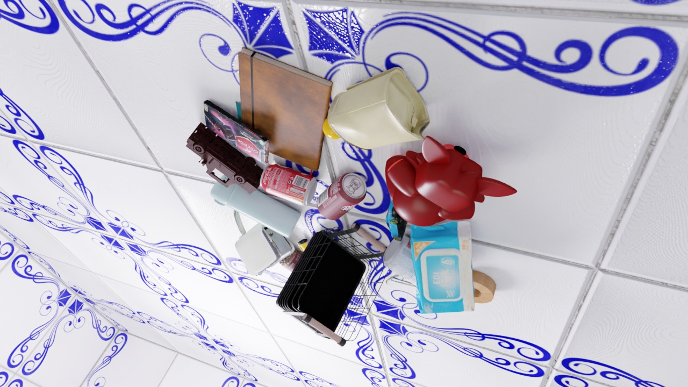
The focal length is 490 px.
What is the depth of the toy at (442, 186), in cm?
77.7
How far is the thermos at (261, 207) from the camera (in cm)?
113.1
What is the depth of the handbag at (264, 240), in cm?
123.2
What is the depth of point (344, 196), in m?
0.938
